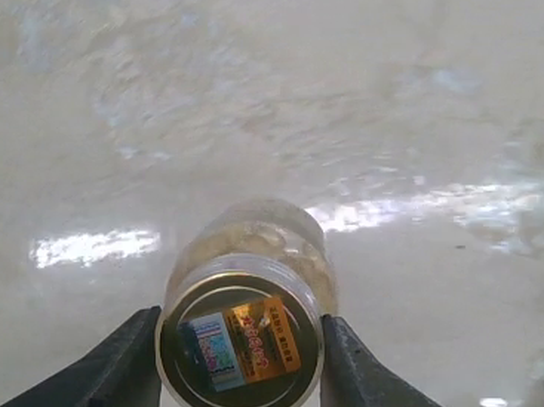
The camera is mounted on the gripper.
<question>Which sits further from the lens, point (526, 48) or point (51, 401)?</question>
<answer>Point (526, 48)</answer>
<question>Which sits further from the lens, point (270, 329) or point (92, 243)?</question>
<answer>Point (92, 243)</answer>
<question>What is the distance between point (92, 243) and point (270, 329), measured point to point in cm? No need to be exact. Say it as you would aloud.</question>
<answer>Eighteen centimetres</answer>
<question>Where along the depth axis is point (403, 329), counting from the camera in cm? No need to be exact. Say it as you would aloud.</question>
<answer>Twenty-nine centimetres</answer>
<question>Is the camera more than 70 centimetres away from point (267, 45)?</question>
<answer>Nope</answer>
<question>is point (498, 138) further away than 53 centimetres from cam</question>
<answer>Nope</answer>
